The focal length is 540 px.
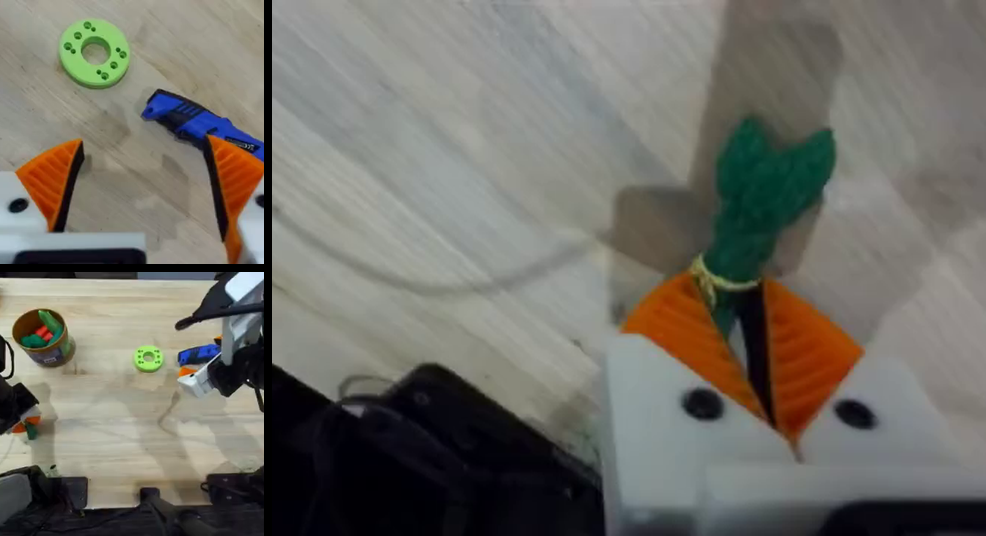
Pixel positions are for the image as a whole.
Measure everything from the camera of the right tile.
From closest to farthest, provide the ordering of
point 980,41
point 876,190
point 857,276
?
point 980,41 < point 876,190 < point 857,276

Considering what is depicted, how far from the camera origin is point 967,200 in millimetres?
190

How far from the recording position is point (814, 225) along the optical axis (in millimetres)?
200

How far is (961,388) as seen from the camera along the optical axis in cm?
24.1

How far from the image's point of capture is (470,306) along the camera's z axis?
0.232 m

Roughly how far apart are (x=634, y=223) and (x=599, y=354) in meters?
0.070

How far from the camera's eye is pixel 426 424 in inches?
10.09

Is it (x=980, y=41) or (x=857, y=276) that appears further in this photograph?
(x=857, y=276)

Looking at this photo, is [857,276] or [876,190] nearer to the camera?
[876,190]

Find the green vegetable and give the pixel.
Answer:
(757,194)

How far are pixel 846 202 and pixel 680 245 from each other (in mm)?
59

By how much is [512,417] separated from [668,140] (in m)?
0.164

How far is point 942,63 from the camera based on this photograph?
0.166 metres

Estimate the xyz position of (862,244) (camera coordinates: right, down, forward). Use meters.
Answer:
(0.084, -0.008, 0.203)

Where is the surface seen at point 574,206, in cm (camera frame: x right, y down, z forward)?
(-2.0, -2.3, 20.0)

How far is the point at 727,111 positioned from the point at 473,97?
0.084 metres

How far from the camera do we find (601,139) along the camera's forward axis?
185 millimetres

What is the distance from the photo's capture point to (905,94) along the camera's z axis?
0.563ft
